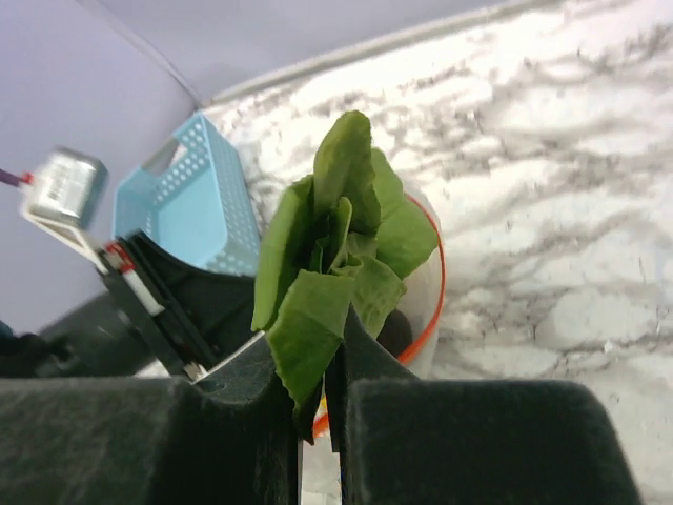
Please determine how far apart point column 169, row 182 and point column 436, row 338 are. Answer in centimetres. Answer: 54.0
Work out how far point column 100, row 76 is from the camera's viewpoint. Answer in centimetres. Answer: 72.6
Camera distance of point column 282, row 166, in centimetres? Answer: 61.1
